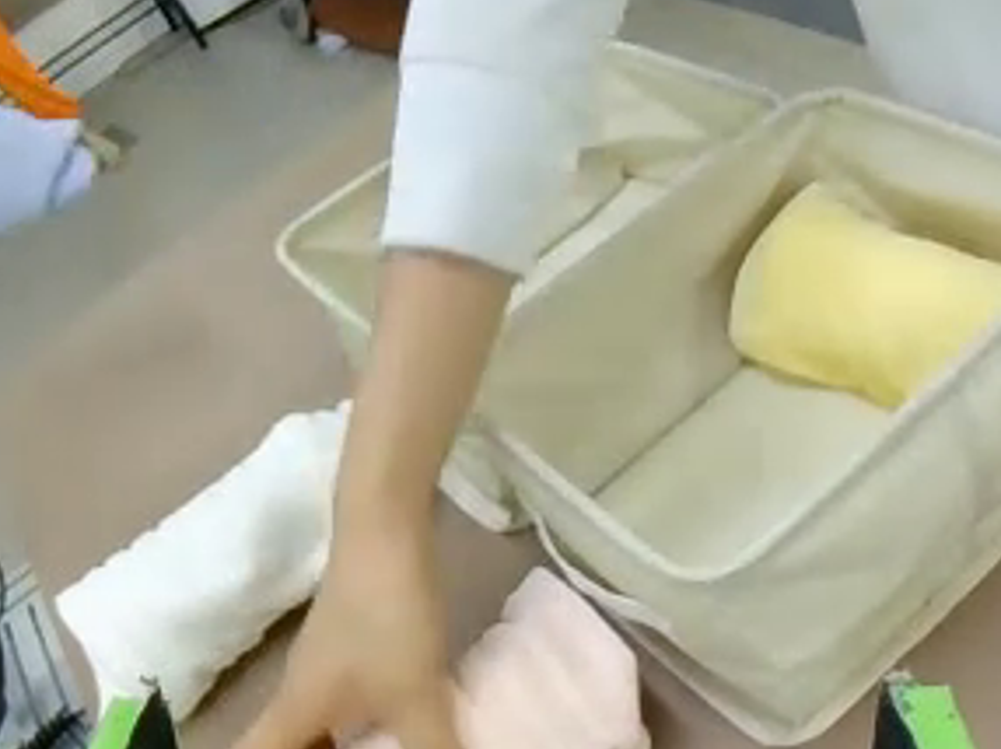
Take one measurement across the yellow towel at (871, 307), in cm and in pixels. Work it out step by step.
Actual size ~ 8.8 cm
Endpoints: (837, 387), (902, 236)
Size in pixels = sqrt((902 - 837)**2 + (387 - 236)**2) = 164 px
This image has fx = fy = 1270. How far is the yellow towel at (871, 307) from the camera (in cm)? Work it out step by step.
Depth = focal length * actual size / size in pixels = 1270 * 8.8 / 164 = 68.1 cm
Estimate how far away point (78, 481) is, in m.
0.954
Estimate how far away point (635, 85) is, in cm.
87.9
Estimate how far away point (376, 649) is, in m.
0.520
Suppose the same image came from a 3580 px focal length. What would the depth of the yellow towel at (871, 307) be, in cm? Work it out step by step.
Depth = focal length * actual size / size in pixels = 3580 * 8.8 / 164 = 192.1 cm
